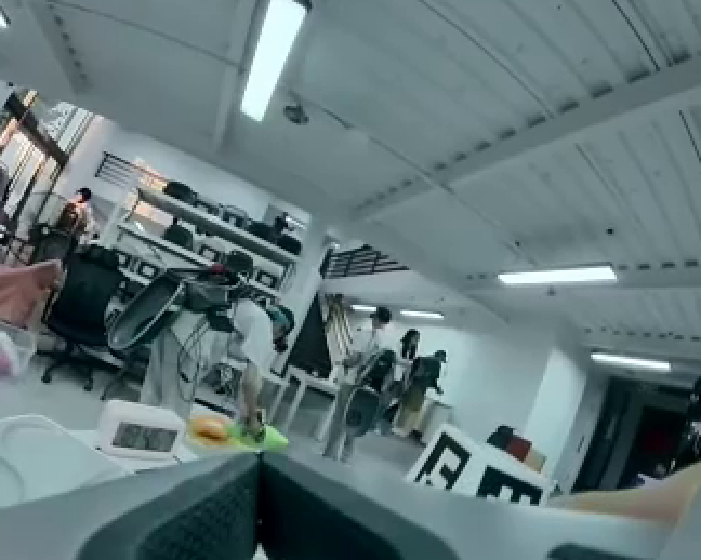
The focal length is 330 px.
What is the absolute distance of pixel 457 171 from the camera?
2.68 metres

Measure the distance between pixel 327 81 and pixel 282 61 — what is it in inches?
24.96

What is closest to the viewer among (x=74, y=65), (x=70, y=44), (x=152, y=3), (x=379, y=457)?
(x=152, y=3)

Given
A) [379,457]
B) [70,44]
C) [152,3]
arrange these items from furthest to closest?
[379,457], [70,44], [152,3]

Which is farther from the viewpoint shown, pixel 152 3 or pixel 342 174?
pixel 342 174

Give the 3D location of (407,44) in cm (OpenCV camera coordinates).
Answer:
(41.2, -140.4, 179.8)

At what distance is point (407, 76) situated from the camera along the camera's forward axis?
2.04 m

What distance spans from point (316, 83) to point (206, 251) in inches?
74.57

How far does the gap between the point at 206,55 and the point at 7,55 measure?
100.97 inches

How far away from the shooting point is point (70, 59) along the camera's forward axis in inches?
86.34

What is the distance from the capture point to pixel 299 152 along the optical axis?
3303mm

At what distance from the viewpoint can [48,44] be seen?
1.81 meters

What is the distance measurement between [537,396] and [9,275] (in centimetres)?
604.2

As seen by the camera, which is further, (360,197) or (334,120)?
(360,197)

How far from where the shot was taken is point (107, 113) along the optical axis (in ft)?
9.25

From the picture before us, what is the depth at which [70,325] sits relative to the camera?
6.169 feet

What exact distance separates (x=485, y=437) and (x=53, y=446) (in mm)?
5406

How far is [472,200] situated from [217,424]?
115.47 inches

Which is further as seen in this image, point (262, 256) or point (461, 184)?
point (262, 256)

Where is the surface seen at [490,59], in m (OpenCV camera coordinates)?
(0.862, -1.249, 1.726)

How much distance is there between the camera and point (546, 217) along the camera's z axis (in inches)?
114.99

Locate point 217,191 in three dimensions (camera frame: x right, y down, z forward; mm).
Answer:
(-1937, -1369, 4531)

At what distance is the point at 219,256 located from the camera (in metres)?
3.13
